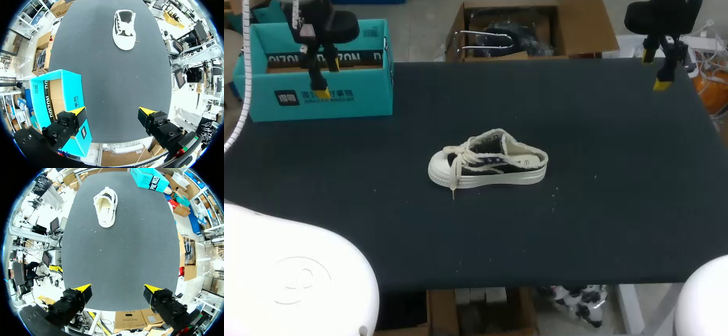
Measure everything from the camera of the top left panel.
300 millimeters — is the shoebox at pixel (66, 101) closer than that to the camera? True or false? true
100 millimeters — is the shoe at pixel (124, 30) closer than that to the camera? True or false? false
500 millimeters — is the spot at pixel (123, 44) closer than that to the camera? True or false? true
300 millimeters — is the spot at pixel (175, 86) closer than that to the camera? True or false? false
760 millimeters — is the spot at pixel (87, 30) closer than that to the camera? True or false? true
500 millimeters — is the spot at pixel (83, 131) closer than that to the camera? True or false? true
